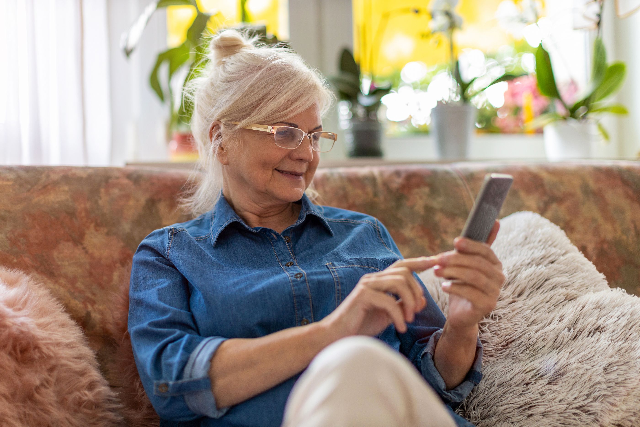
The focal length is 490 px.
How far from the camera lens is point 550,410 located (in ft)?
2.92

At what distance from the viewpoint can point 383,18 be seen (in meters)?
2.38

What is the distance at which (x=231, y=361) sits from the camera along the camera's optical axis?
813mm

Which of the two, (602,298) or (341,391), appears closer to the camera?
(341,391)

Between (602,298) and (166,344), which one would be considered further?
(602,298)

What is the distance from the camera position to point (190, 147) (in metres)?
2.06

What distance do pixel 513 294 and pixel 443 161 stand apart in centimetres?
101

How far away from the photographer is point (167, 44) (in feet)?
6.95

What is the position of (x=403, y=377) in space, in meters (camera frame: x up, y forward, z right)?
(-0.20, 0.59, 0.10)

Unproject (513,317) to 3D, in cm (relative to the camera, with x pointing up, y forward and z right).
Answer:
(-23, 108, 43)

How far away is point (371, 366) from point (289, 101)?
652mm

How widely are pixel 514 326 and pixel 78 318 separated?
99 cm

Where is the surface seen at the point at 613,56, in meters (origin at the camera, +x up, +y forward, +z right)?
(0.87, 2.68, 1.62)

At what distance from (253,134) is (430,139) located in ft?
5.29

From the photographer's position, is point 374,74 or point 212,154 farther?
point 374,74

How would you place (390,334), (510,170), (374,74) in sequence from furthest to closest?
(374,74)
(510,170)
(390,334)

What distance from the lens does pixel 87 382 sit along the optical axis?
3.13 ft

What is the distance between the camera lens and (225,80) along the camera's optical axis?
3.70 feet

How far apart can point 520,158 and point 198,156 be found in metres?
1.93

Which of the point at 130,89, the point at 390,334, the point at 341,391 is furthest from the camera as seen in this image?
the point at 130,89

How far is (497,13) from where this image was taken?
2375 millimetres

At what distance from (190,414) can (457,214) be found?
0.97m

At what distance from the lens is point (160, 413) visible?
0.84 meters
